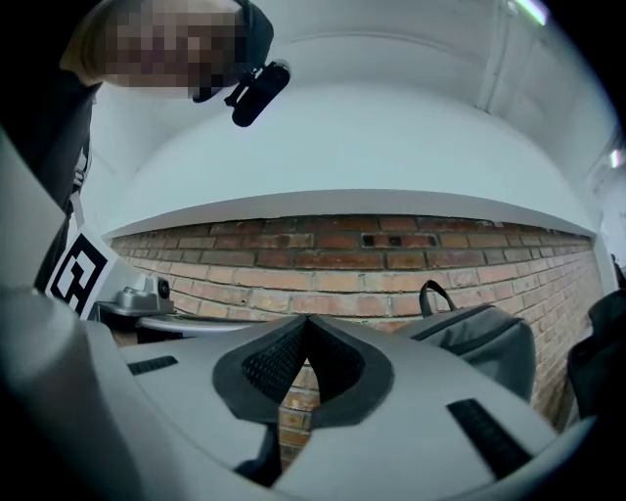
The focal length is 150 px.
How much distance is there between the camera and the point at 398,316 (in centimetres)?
30.1

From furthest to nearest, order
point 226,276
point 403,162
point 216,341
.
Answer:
point 226,276
point 403,162
point 216,341

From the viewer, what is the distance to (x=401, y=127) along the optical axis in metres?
0.385

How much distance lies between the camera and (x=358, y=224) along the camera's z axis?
416 mm

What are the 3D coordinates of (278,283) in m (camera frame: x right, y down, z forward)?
(-0.086, 0.100, 0.385)

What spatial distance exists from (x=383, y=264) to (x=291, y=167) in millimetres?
348

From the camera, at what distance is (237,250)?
452mm

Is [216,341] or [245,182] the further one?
[245,182]

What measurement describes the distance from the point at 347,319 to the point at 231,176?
516 mm

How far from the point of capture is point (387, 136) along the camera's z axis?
0.365 meters

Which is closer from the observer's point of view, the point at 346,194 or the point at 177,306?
the point at 346,194

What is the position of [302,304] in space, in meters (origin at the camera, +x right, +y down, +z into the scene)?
(-0.019, 0.146, 0.352)

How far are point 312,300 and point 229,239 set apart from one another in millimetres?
354

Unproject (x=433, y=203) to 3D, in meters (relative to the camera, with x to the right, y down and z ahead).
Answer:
(0.304, -0.106, 0.294)

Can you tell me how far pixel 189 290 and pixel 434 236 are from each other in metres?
0.813

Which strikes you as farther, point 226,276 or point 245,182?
point 226,276

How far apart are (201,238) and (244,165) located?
334 millimetres

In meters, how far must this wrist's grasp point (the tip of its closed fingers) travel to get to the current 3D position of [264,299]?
0.303

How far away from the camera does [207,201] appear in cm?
37.6

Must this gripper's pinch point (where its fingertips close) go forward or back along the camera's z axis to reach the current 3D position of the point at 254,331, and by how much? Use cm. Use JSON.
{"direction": "back", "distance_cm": 2.6}

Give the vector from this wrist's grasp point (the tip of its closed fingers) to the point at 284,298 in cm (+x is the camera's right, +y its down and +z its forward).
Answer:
(-6.1, 8.4, 25.9)

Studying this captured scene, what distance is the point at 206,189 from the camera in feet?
1.322

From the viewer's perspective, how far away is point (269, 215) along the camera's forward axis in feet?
1.382

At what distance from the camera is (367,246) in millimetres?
385

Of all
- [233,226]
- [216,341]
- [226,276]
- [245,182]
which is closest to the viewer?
[216,341]

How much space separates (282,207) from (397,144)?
1.264 feet

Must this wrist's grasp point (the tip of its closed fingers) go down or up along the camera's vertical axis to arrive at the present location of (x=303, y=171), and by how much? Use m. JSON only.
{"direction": "up", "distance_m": 0.238}
